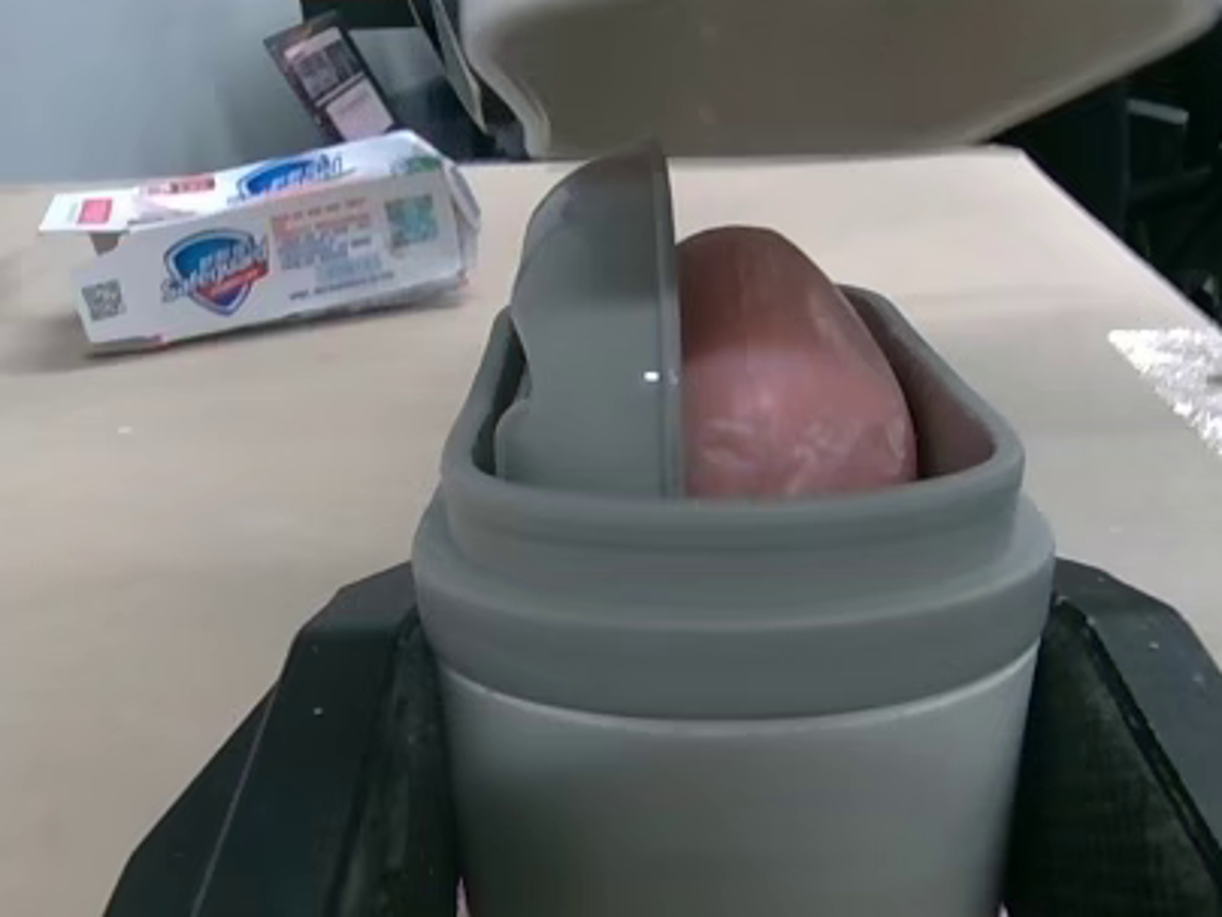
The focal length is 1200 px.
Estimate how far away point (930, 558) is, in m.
0.066
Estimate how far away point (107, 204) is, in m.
0.353
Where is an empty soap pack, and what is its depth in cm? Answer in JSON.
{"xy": [270, 231], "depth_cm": 34.3}
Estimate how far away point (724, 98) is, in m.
0.079
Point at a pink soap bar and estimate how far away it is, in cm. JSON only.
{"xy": [790, 361], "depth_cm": 7.5}
